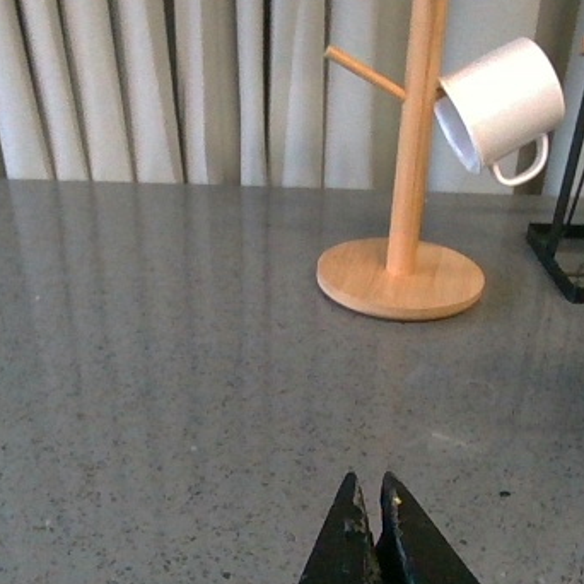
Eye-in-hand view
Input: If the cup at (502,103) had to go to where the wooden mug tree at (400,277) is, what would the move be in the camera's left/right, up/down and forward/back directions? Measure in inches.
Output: 2.1 left, then 4.1 down, then 3.0 forward
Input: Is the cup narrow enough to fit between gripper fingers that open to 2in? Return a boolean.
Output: False
